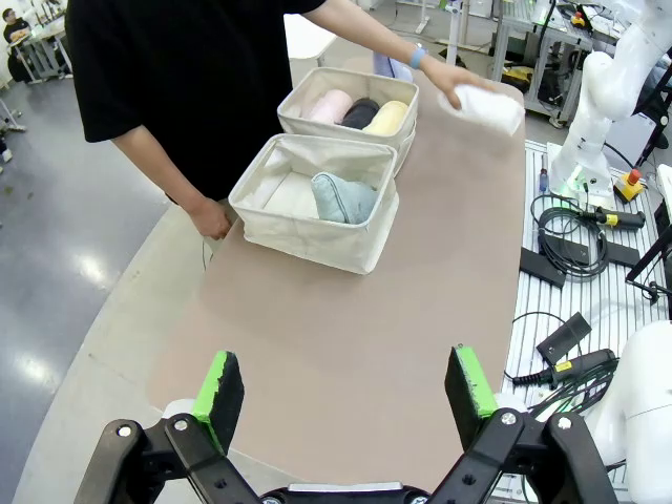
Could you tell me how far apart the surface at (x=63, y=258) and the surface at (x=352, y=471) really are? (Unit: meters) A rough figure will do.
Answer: Somewhere around 2.26 meters.
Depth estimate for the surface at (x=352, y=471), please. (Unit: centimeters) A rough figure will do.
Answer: Roughly 52 centimeters from the viewpoint.
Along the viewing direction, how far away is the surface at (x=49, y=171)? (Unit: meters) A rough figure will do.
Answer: 2.48 meters.
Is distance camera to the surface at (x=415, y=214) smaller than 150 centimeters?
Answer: yep
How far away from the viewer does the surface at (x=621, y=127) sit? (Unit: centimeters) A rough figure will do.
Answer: The surface at (x=621, y=127) sits about 176 centimeters away.
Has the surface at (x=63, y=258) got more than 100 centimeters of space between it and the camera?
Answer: yep
